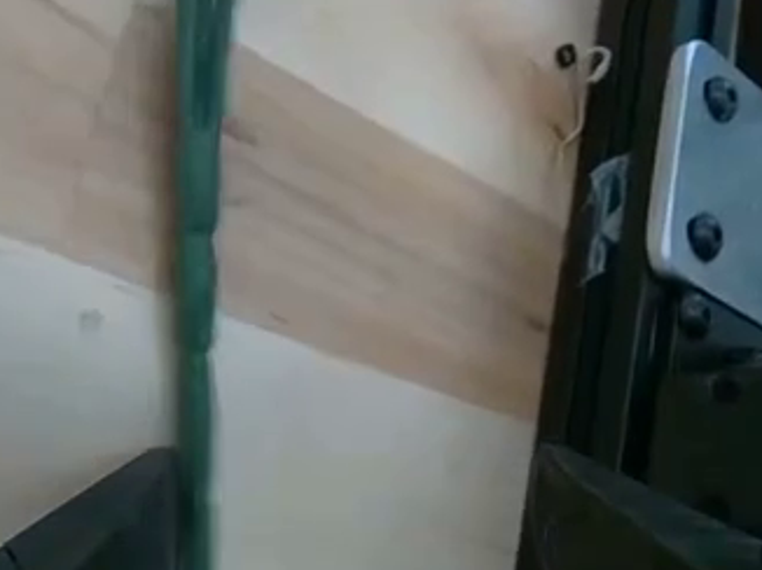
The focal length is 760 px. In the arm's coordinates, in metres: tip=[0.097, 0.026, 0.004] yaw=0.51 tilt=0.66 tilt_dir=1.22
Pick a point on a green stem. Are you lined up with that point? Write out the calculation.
Green stem: pixel (197, 328)
Going straight down, the gripper lands at: (296, 471)
Error right in the image ≈ -0.019 m
Error up in the image ≈ 0.022 m
Image right, in the arm's axes = (cos(yaw), sin(yaw)) = (cos(0.51), sin(0.51)) = (0.873, 0.488)
Image up, in the arm's axes = (-sin(yaw), cos(yaw)) = (-0.488, 0.873)
Move = error right * image right + error up * image up = -0.019 * (0.873, 0.488) + 0.022 * (-0.488, 0.873) = (-0.027, 0.010) m
Goal = tip + move = (0.097, 0.026) + (-0.027, 0.010) = (0.070, 0.036) m
Distance to move = sqrt((-0.027)^2 + 0.010^2) = 0.029 m
Lined up (within 0.02 m)? 0.029 >= 0.02, so no
